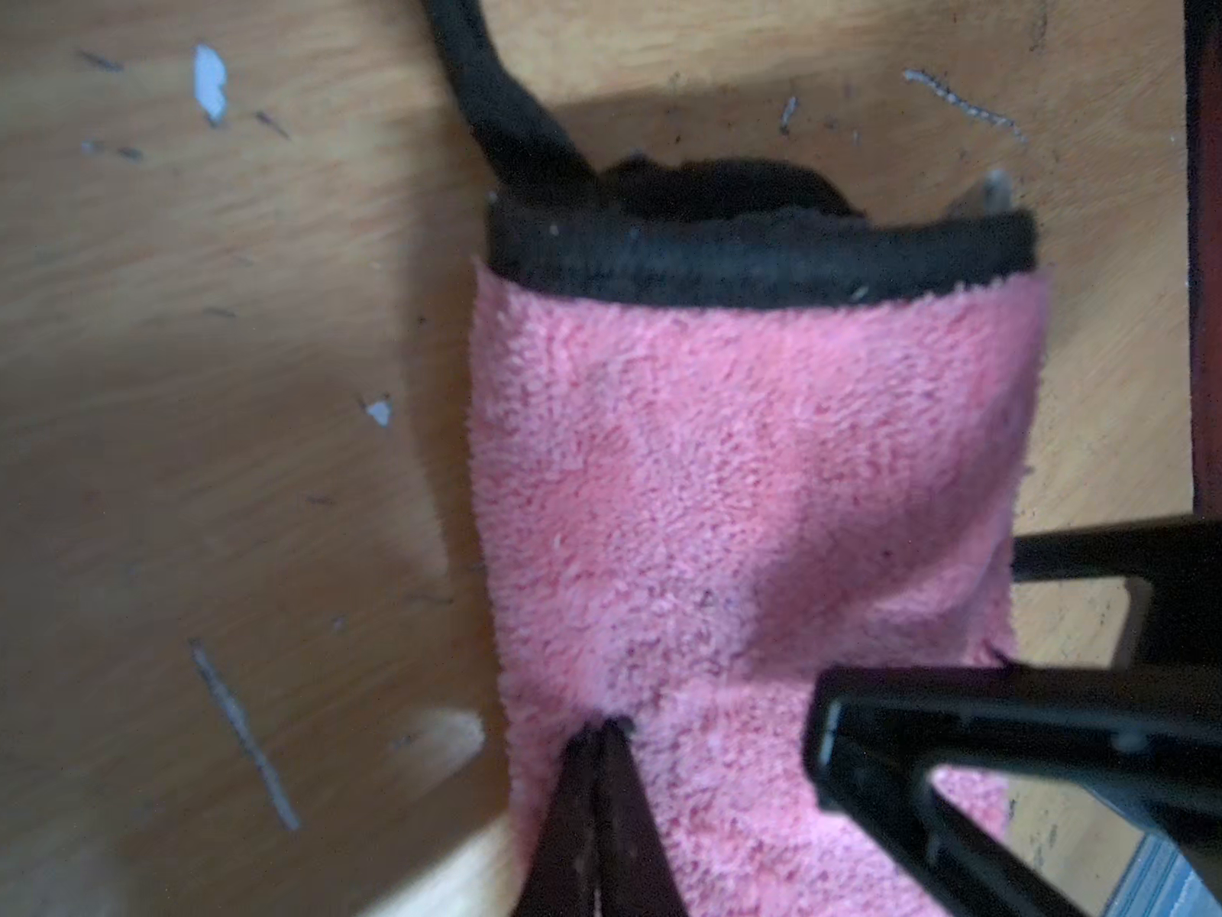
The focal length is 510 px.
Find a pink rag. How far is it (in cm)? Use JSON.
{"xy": [745, 479], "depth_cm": 8.3}
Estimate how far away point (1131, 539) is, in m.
0.112
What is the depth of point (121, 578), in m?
0.067
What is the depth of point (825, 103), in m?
0.117
